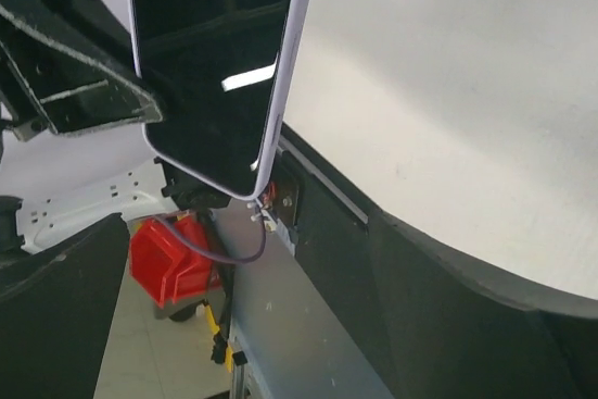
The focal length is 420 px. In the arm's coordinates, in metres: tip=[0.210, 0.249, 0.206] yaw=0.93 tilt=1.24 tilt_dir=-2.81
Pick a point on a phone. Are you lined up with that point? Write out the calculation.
Phone: pixel (213, 45)
Going straight down, the gripper lands at: (595, 158)
Offset right in the image ≈ -0.041 m
Offset up in the image ≈ 0.058 m
Image right, in the arm's axes = (cos(yaw), sin(yaw)) = (cos(0.93), sin(0.93)) = (0.598, 0.802)
Image up, in the arm's axes = (-sin(yaw), cos(yaw)) = (-0.802, 0.598)
Move = offset right × image right + offset up × image up = -0.041 × (0.598, 0.802) + 0.058 × (-0.802, 0.598) = (-0.071, 0.002) m
Target = tip + move = (0.210, 0.249) + (-0.071, 0.002) = (0.139, 0.251) m
Length of the move = √((-0.071)² + 0.002²) = 0.071 m
Lined up (within 0.02 m)? 0.071 ≥ 0.02, so no
